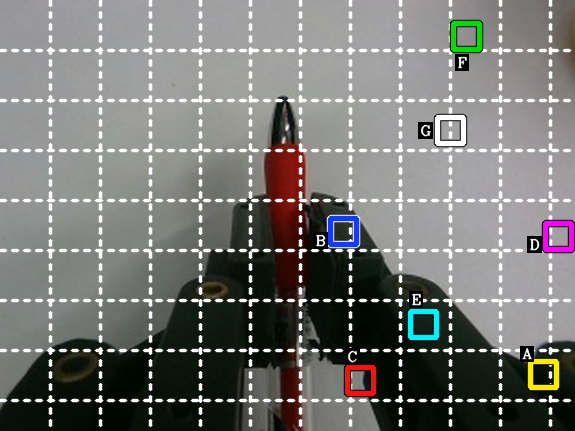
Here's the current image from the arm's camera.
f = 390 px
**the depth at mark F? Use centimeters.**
18.2

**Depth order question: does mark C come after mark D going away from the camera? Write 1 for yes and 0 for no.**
0

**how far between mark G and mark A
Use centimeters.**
12.1

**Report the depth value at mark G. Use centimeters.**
16.3

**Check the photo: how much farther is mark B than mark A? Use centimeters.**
2.6

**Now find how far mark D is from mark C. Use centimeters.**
9.1

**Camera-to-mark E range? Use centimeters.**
6.4

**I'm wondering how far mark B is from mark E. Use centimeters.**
2.8

